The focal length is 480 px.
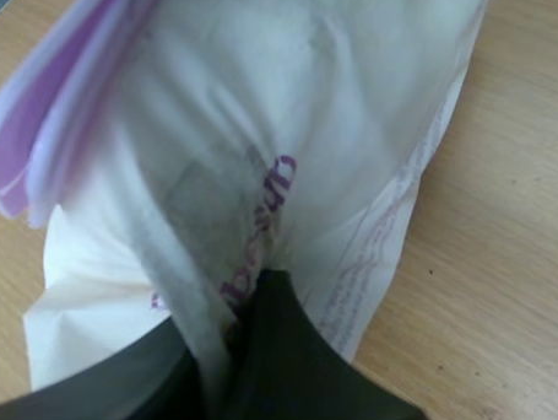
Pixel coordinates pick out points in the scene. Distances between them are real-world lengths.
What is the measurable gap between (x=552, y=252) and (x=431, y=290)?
0.042 meters

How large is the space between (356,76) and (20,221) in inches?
6.68

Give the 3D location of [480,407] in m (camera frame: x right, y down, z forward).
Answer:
(0.062, 0.061, 0.145)

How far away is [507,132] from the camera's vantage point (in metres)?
0.173

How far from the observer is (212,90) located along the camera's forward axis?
11.4 cm

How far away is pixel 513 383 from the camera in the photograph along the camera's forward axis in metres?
0.145

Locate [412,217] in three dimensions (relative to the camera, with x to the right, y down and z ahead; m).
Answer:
(0.049, 0.003, 0.172)

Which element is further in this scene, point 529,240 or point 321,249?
point 529,240

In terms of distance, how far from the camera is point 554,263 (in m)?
0.153

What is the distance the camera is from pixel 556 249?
154mm

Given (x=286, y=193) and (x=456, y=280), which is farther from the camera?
(x=456, y=280)

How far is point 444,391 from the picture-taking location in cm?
15.0

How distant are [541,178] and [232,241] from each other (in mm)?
117

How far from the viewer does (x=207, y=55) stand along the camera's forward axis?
0.114m

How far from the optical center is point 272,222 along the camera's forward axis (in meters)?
0.123

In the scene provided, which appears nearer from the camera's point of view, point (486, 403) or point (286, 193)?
point (286, 193)

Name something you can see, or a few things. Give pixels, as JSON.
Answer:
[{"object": "wet wipes pack", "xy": [323, 103]}]
